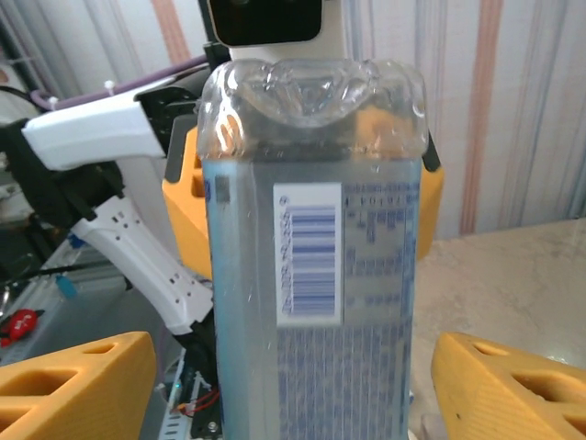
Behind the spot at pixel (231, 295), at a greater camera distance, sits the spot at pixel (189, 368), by 521 mm.
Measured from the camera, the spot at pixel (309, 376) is 84 mm away.
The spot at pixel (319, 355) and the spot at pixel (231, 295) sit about 24 mm from each other.
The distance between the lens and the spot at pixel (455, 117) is 685 mm.
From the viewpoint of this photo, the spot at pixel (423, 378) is 523 mm away.
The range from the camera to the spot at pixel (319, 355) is 82 mm.
